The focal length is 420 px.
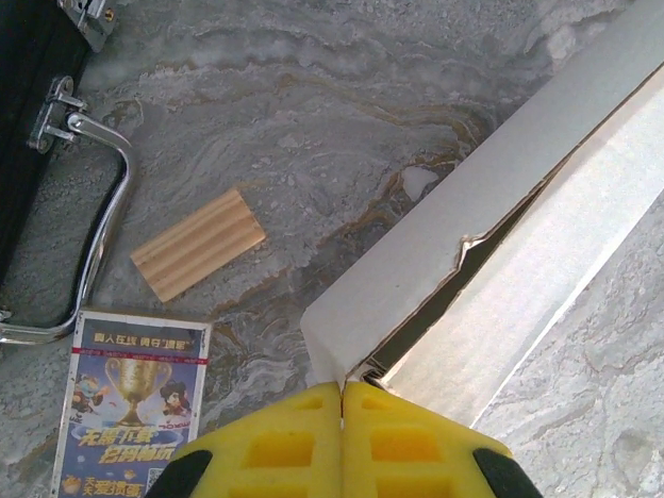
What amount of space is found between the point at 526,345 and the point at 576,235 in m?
0.037

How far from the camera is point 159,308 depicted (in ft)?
0.697

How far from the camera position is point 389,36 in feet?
0.788

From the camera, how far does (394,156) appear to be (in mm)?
238

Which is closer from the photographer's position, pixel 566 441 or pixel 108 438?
pixel 108 438

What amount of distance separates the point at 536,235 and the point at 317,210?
12.9 centimetres

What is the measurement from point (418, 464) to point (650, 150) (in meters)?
0.137

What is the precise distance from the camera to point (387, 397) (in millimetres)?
81

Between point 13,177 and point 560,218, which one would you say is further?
point 13,177

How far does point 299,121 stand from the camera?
229 mm

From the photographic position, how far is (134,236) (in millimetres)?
212

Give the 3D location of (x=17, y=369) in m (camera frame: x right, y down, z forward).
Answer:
(-0.152, 0.058, 0.200)

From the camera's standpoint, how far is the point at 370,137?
236mm

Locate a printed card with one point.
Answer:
(132, 404)

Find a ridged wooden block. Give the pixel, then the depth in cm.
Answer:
(198, 243), 20.3 cm

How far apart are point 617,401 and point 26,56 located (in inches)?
13.96

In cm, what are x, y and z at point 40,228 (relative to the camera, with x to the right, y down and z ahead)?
(-14.3, -1.0, 20.4)

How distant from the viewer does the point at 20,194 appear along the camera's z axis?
18.0 cm

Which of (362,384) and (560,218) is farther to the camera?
(560,218)
